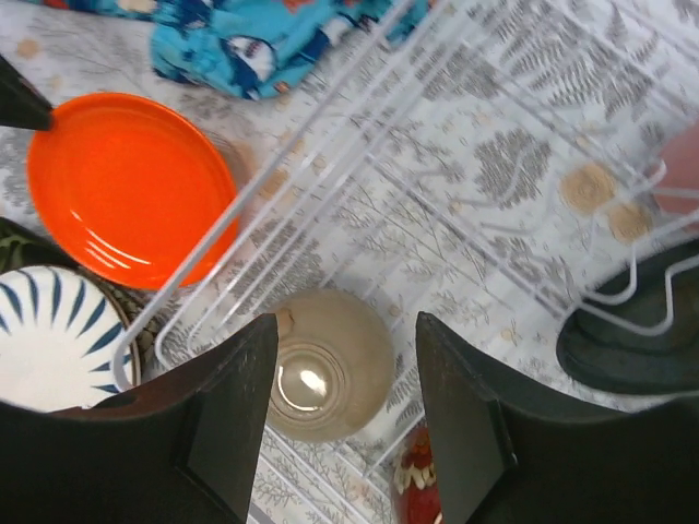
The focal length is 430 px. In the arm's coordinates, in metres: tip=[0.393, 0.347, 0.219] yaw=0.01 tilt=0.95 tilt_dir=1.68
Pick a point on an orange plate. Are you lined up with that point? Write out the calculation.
Orange plate: pixel (129, 185)
Going straight down, the gripper lands at: (382, 308)
Gap right in the image ≈ -0.187 m
Gap up in the image ≈ 0.094 m
Image right, in the arm's axes = (cos(yaw), sin(yaw)) = (cos(0.01), sin(0.01)) = (1.000, 0.010)
Image up, in the arm's axes = (-sin(yaw), cos(yaw)) = (-0.010, 1.000)
Move = gap right · image right + gap up · image up = -0.187 · (1.000, 0.010) + 0.094 · (-0.010, 1.000) = (-0.188, 0.092) m
Target = tip + move = (0.393, 0.347) + (-0.188, 0.092) = (0.205, 0.439) m
Distance to move = √((-0.188)² + 0.092²) = 0.209 m
Lined up (within 0.02 m)? 0.209 ≥ 0.02, so no
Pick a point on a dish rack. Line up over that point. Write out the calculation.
Dish rack: pixel (423, 201)
Going straight down, the gripper lands at: (382, 308)
Gap right in the image ≈ 0.033 m
Gap up in the image ≈ 0.087 m
Image right, in the arm's axes = (cos(yaw), sin(yaw)) = (cos(0.01), sin(0.01)) = (1.000, 0.010)
Image up, in the arm's axes = (-sin(yaw), cos(yaw)) = (-0.010, 1.000)
Move = gap right · image right + gap up · image up = 0.033 · (1.000, 0.010) + 0.087 · (-0.010, 1.000) = (0.032, 0.087) m
Target = tip + move = (0.393, 0.347) + (0.032, 0.087) = (0.425, 0.434) m
Distance to move = √(0.032² + 0.087²) = 0.093 m
Lined up before moving (within 0.02 m)? 0.093 ≥ 0.02, so no
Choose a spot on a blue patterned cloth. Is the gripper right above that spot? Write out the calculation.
Blue patterned cloth: pixel (251, 49)
Going straight down, the gripper lands at: (382, 308)
Gap right in the image ≈ -0.096 m
Gap up in the image ≈ 0.200 m
Image right, in the arm's axes = (cos(yaw), sin(yaw)) = (cos(0.01), sin(0.01)) = (1.000, 0.010)
Image up, in the arm's axes = (-sin(yaw), cos(yaw)) = (-0.010, 1.000)
Move = gap right · image right + gap up · image up = -0.096 · (1.000, 0.010) + 0.200 · (-0.010, 1.000) = (-0.098, 0.199) m
Target = tip + move = (0.393, 0.347) + (-0.098, 0.199) = (0.295, 0.546) m
Distance to move = √((-0.098)² + 0.199²) = 0.222 m
Lined up (within 0.02 m)? 0.222 ≥ 0.02, so no
